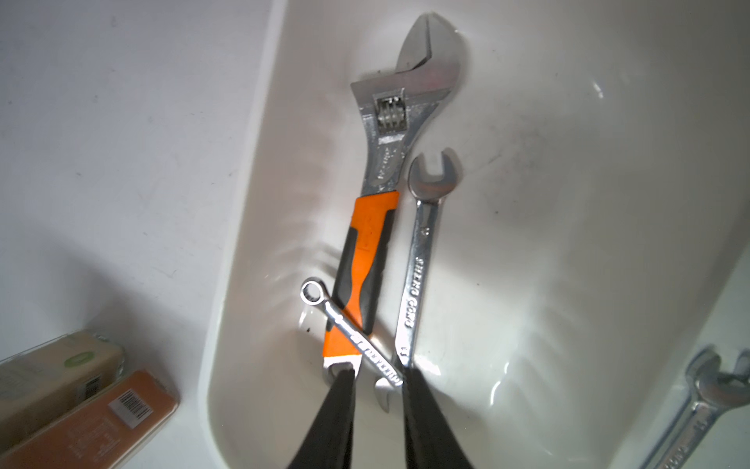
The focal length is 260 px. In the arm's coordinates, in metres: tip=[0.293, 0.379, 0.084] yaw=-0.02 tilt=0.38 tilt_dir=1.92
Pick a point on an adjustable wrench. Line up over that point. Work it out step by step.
Adjustable wrench: pixel (372, 244)
Where the gripper would land: (391, 310)
Offset right in the image ≈ -0.010 m
Offset up in the image ≈ 0.040 m
Image right, in the arm's axes = (cos(yaw), sin(yaw)) = (cos(-0.02), sin(-0.02)) = (1.000, -0.020)
Image up, in the arm's axes = (-sin(yaw), cos(yaw)) = (0.020, 1.000)
Move = offset right · image right + offset up · image up = -0.010 · (1.000, -0.020) + 0.040 · (0.020, 1.000) = (-0.009, 0.040) m
Goal = tip + move = (0.293, 0.379) + (-0.009, 0.040) = (0.284, 0.419) m
Distance to move = √((-0.009)² + 0.040²) = 0.041 m
Lined up before the move (within 0.02 m)? 0.041 ≥ 0.02, so no
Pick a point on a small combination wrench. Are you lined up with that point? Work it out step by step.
Small combination wrench: pixel (349, 328)
Where the gripper would land: (391, 310)
Offset right in the image ≈ -0.023 m
Offset up in the image ≈ -0.005 m
Image right, in the arm's axes = (cos(yaw), sin(yaw)) = (cos(-0.02), sin(-0.02)) = (1.000, -0.020)
Image up, in the arm's axes = (-sin(yaw), cos(yaw)) = (0.020, 1.000)
Move = offset right · image right + offset up · image up = -0.023 · (1.000, -0.020) + (-0.005) · (0.020, 1.000) = (-0.023, -0.005) m
Goal = tip + move = (0.293, 0.379) + (-0.023, -0.005) = (0.270, 0.374) m
Distance to move = √((-0.023)² + (-0.005)²) = 0.024 m
Lined up (within 0.02 m)? 0.024 ≥ 0.02, so no
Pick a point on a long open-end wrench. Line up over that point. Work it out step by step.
Long open-end wrench: pixel (422, 244)
Where the gripper would land: (391, 310)
Offset right in the image ≈ 0.017 m
Offset up in the image ≈ 0.039 m
Image right, in the arm's axes = (cos(yaw), sin(yaw)) = (cos(-0.02), sin(-0.02)) = (1.000, -0.020)
Image up, in the arm's axes = (-sin(yaw), cos(yaw)) = (0.020, 1.000)
Move = offset right · image right + offset up · image up = 0.017 · (1.000, -0.020) + 0.039 · (0.020, 1.000) = (0.018, 0.039) m
Goal = tip + move = (0.293, 0.379) + (0.018, 0.039) = (0.311, 0.418) m
Distance to move = √(0.018² + 0.039²) = 0.043 m
Lined up before the move (within 0.02 m)? 0.043 ≥ 0.02, so no
